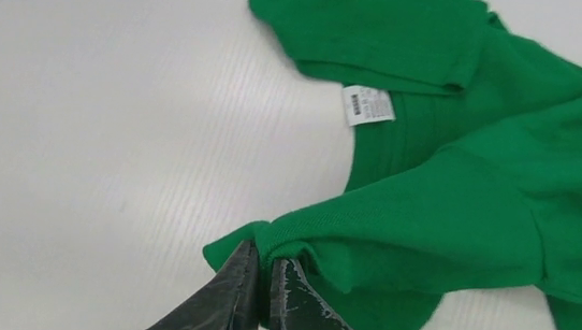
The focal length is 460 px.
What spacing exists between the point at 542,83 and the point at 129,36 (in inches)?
11.64

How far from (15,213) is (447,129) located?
30.5 cm

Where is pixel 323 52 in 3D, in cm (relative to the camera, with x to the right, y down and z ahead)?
(2.4, -8.1, 33.5)

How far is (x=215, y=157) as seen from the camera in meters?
0.328

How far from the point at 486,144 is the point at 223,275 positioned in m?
0.232

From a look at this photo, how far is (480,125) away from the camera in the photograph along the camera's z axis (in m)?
0.310

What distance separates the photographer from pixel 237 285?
10.4cm

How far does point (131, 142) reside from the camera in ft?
1.086

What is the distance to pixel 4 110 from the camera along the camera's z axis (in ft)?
1.110

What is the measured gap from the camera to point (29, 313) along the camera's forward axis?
0.304 m

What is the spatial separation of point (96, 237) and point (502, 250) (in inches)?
10.17

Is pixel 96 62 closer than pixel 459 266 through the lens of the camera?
No

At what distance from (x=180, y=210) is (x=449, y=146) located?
0.602 ft

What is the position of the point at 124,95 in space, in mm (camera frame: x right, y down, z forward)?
(-123, -51, 340)

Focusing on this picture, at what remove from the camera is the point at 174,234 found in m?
0.315

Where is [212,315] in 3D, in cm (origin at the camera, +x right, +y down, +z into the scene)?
(-1.5, 2.9, 8.7)

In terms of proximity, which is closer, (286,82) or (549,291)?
(549,291)

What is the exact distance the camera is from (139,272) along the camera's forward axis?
0.309 meters

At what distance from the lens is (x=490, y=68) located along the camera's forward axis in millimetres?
315

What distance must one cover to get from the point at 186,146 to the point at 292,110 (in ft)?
0.264

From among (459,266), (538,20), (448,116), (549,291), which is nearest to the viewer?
(459,266)

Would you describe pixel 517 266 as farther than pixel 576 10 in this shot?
No

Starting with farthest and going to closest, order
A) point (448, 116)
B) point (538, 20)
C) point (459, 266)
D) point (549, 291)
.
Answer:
1. point (538, 20)
2. point (448, 116)
3. point (549, 291)
4. point (459, 266)
